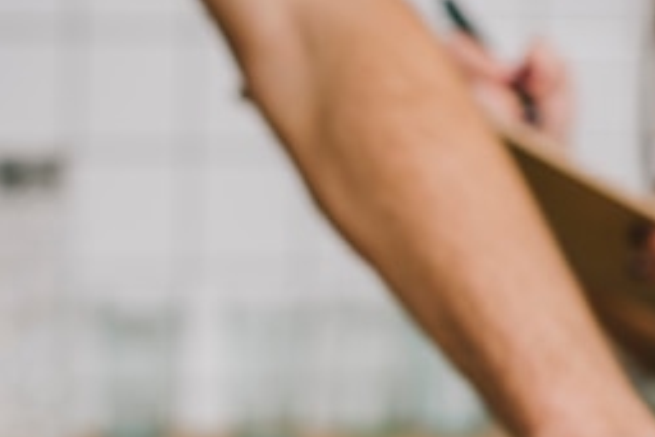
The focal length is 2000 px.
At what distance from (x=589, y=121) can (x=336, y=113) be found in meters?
1.33

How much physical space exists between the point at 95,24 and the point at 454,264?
125 cm

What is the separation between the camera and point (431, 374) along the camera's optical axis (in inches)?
93.2

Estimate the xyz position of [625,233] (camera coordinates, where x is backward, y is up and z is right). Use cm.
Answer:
(-145, -1, 21)

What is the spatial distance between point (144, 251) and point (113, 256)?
39 mm

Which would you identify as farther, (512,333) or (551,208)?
(551,208)

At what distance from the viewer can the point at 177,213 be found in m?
2.40

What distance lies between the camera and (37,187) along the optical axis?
88.4 inches

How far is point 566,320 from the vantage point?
3.78ft

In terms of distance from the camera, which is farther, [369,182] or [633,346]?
[633,346]

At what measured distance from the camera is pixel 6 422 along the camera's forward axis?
2177 mm

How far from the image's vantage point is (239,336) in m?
2.35

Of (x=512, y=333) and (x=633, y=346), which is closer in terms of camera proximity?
(x=512, y=333)

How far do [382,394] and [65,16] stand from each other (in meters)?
0.58

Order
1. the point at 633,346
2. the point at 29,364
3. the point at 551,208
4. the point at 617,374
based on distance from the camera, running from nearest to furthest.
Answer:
the point at 617,374 < the point at 551,208 < the point at 633,346 < the point at 29,364

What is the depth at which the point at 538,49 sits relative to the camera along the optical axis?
64.9 inches

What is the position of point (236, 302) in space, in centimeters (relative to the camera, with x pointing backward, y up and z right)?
(-237, -10, -11)

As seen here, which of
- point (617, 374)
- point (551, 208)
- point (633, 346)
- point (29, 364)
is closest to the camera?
point (617, 374)

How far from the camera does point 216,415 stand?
7.92 ft

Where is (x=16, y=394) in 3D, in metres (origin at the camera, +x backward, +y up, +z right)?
(-2.20, -0.20, -0.34)

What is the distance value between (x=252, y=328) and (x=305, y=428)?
0.45ft

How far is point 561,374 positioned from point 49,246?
4.04 feet

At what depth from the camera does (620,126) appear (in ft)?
8.41
